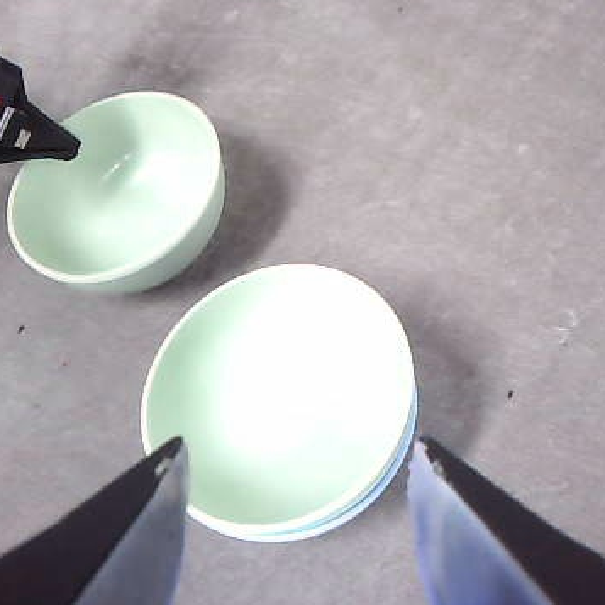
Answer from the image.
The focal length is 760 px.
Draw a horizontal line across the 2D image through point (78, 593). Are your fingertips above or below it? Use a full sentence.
In the 2D image, the fingertips are above point (78, 593).
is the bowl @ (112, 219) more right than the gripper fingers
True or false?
false
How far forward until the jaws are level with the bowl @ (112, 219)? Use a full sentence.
The forward distance from the fingertips along the approach axis to the bowl @ (112, 219) is 37 cm.
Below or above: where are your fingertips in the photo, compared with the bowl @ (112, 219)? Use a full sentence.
The fingertips appear below the bowl @ (112, 219) in the photo.
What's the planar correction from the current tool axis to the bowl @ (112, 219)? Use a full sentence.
In the gripper frame, pointing the fingers straight at the bowl @ (112, 219) calls for a shift of 12 cm to the left and 5 cm down.
